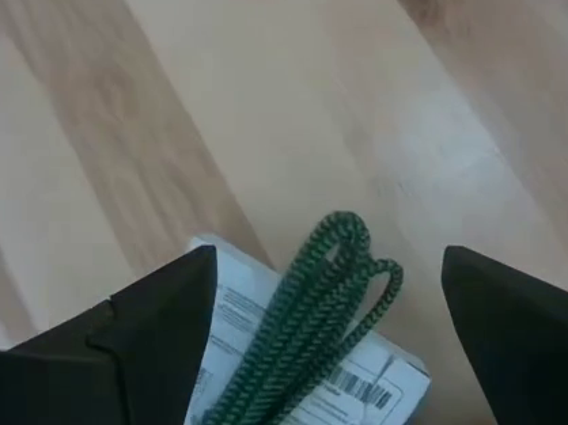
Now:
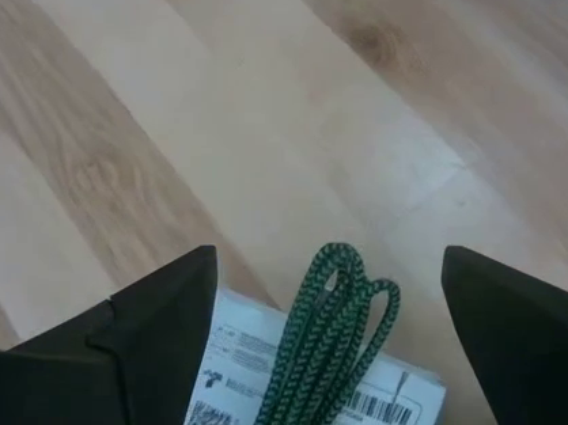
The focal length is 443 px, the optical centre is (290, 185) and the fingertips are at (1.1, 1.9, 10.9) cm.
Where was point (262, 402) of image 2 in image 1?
[240, 363]
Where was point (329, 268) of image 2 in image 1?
[332, 239]
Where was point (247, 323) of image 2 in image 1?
[237, 280]
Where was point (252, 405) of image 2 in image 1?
[229, 362]
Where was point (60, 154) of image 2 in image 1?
[63, 66]
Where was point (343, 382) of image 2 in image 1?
[326, 356]
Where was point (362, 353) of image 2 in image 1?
[351, 330]
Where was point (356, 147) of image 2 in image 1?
[383, 110]
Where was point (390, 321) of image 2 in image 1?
[387, 303]
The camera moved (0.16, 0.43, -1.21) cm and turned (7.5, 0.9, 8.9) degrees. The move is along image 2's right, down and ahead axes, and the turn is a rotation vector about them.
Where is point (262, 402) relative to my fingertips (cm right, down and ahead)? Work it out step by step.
In image 1: (240, 363)
Lens distortion: small
Without the rotation = (240, 363) rotated by (-7.5, -0.9, -8.9) degrees = (264, 441)
Parallax in y = 441 - 402 = 39 px
Pixels from centre = 441 - 185 = 256 px
Depth = (focal length · move down - pixels from centre · move ahead) / parallax = (443 · 0.43 - 256 · (-1.21)) / 39 = (190.49 - (-309.76)) / 39 = 500.25 / 39 = 12.8 cm
Right of the camera = (x - centre x) · depth / focal length = (262 - 290) · 12.8 / 443 = -0.8 cm
Down from the camera = (y - centre y) · depth / focal length = (402 - 185) · 12.8 / 443 = 6.3 cm
From the fingertips = (right, down, depth) - fingertips = (-0.8, 6.3, 12.8) - (1.1, 1.9, 10.9) = (-1.9, 4.4, 1.9) cm
Is that point where the fingertips would close? no
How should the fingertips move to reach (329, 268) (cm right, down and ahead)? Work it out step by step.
In image 1: (332, 239)
Lens distortion: small
Without the rotation = (332, 239) rotated by (-7.5, -0.9, -8.9) degrees = (339, 292)
Parallax in y = 292 - 268 = 24 px
Pixels from centre = 292 - 185 = 107 px
Depth = (focal length · move down - pixels from centre · move ahead) / parallax = (443 · 0.43 - 107 · (-1.21)) / 24 = (190.49 - (-129.47)) / 24 = 319.96 / 24 = 13.3 cm
Right of the camera = (x - centre x) · depth / focal length = (329 - 290) · 13.3 / 443 = 1.2 cm
Down from the camera = (y - centre y) · depth / focal length = (268 - 185) · 13.3 / 443 = 2.5 cm
From the fingertips = (right, down, depth) - fingertips = (1.2, 2.5, 13.3) - (1.1, 1.9, 10.9) = (0.1, 0.6, 2.4) cm
Is that point where the fingertips would close? no
